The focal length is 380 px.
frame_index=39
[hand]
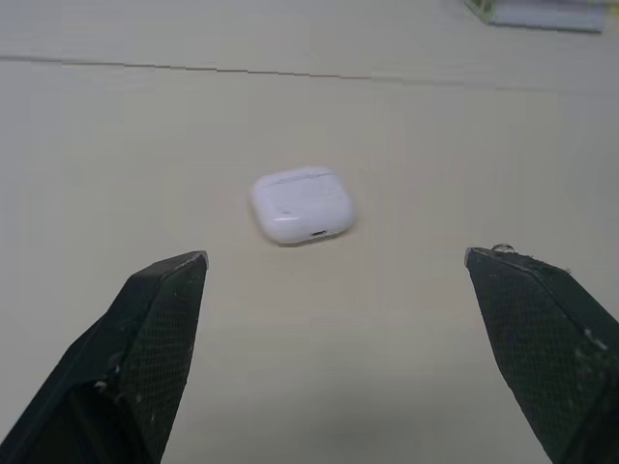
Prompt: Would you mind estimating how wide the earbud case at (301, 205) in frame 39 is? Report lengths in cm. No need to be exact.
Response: 5 cm

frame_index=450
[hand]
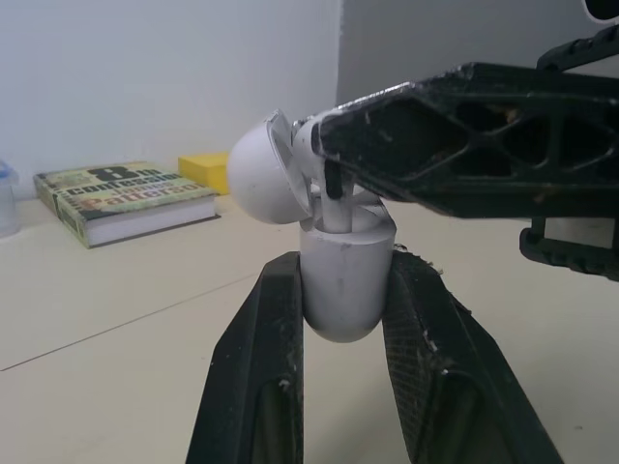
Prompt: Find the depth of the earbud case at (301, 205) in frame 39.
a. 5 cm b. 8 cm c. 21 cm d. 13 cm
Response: c

